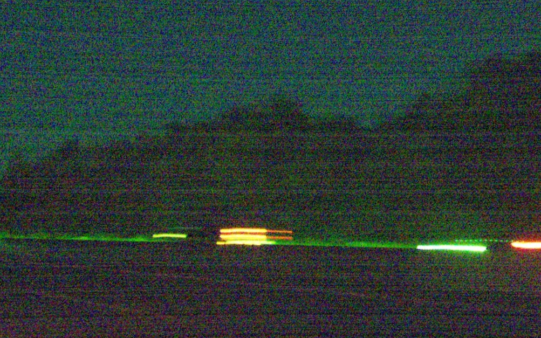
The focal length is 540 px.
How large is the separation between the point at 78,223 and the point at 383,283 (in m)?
69.0

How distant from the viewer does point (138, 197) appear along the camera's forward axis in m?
69.6

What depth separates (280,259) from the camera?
15.0 metres

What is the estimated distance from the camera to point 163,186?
61.1m

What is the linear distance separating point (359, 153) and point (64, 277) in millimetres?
30586

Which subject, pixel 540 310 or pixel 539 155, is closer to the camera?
pixel 540 310

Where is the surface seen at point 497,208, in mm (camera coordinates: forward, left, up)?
(34332, -15025, -2535)

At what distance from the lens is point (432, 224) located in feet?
115

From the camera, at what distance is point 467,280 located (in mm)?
10803

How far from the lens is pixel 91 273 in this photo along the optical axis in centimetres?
1785

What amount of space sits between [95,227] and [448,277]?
215 ft

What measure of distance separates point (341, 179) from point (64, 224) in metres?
49.3

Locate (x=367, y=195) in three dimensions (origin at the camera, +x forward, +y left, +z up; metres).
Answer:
(38.45, -7.04, -1.86)

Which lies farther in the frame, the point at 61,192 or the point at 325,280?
the point at 61,192

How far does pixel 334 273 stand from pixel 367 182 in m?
25.8

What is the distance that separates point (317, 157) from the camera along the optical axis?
42968mm

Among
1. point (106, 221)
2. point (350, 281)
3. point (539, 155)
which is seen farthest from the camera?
point (106, 221)

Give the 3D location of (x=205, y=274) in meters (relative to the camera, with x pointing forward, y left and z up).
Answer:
(16.42, 1.96, -3.12)

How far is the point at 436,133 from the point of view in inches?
1503

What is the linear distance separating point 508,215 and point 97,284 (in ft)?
86.4

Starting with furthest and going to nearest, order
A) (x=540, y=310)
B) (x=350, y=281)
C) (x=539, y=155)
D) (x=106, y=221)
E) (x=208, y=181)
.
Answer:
(x=106, y=221), (x=208, y=181), (x=539, y=155), (x=350, y=281), (x=540, y=310)

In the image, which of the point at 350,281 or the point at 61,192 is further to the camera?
the point at 61,192

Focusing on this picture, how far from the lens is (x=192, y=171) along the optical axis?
2246 inches
